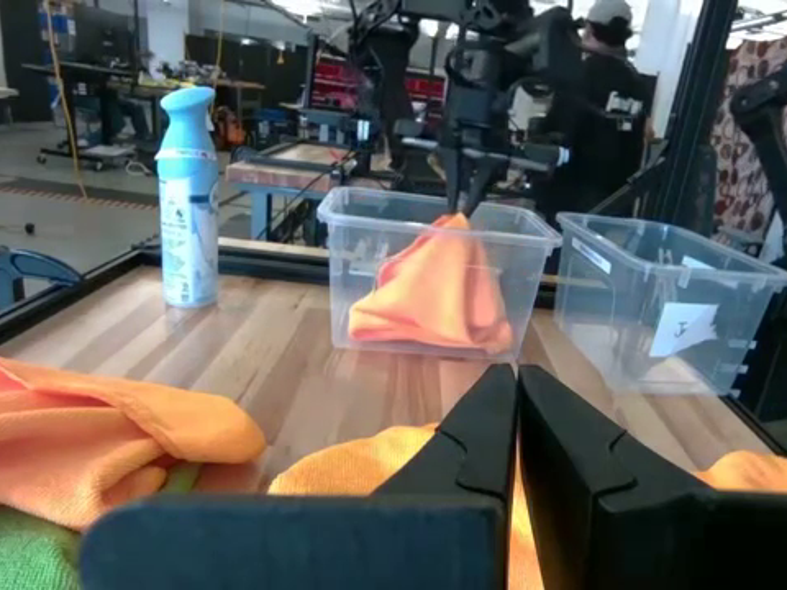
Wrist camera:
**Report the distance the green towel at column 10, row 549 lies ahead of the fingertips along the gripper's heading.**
0.097 m more.

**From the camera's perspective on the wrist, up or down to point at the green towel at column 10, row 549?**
I'd say down.

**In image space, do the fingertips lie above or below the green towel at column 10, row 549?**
The fingertips appear above the green towel at column 10, row 549 in the 2D image.

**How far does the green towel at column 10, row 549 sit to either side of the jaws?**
0.229 m left, roughly.

